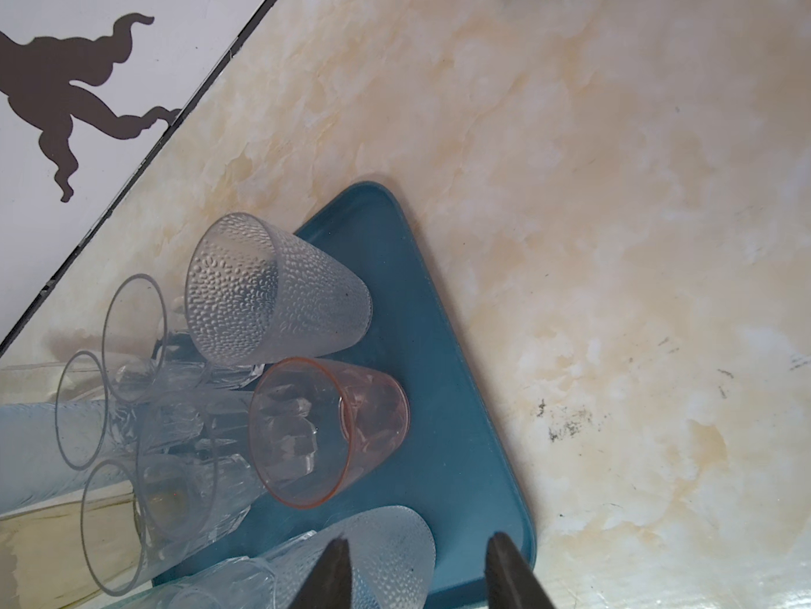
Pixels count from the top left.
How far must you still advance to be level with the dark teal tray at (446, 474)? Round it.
13 cm forward.

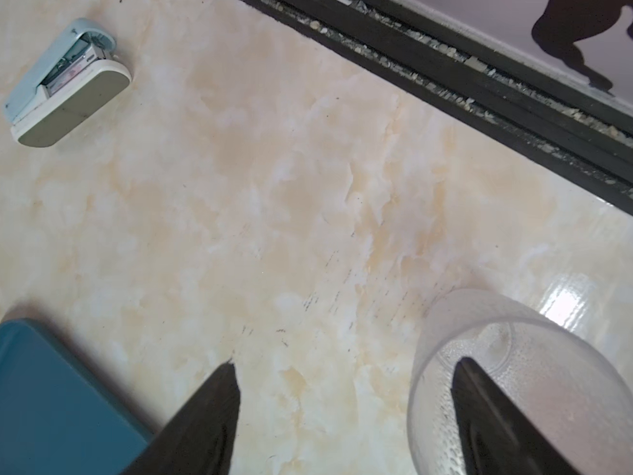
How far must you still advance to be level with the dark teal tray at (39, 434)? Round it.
9 cm forward.

